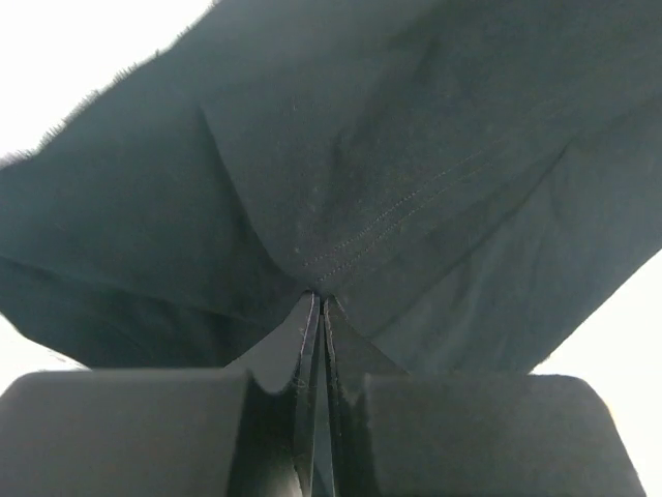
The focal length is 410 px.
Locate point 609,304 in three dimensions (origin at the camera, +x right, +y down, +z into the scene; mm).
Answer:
(170, 31, 237)

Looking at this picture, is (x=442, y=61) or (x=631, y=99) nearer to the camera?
(x=442, y=61)

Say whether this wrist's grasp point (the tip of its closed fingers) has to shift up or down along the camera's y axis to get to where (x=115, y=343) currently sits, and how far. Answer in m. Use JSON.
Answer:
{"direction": "down", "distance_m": 0.021}

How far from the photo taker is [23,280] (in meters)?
0.161

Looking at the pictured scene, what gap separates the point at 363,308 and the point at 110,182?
121mm

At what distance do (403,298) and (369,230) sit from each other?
39mm

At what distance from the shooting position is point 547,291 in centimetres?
21.0

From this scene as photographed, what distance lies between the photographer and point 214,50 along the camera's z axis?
0.156 meters

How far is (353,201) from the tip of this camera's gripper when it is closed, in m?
0.052

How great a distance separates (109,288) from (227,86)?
0.315ft

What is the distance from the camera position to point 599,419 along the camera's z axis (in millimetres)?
32

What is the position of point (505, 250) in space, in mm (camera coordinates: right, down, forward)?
(91, -1, 202)

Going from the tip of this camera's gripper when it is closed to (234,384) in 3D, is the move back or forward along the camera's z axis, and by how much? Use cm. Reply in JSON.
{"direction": "back", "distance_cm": 11.6}

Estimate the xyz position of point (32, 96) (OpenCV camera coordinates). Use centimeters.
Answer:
(-10.9, -5.8, 15.0)

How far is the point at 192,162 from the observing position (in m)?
0.165

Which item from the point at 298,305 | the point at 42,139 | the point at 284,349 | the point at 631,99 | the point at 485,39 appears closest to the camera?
the point at 284,349

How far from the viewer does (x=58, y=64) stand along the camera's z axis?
0.149m

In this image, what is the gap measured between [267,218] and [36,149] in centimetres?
9.2

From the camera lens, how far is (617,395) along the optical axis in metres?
0.258

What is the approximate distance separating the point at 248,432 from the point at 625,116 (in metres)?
0.242

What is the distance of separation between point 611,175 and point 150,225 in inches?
8.76

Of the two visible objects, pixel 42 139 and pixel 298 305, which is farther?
pixel 42 139

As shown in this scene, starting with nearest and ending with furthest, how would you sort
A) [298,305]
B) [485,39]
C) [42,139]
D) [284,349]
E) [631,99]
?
[284,349], [298,305], [42,139], [485,39], [631,99]

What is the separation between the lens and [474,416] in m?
0.032

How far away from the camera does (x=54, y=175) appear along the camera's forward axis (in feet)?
0.508

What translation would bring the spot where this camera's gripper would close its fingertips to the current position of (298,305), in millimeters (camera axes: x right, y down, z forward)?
(-6, -1, -22)

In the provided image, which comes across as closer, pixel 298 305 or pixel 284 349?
pixel 284 349
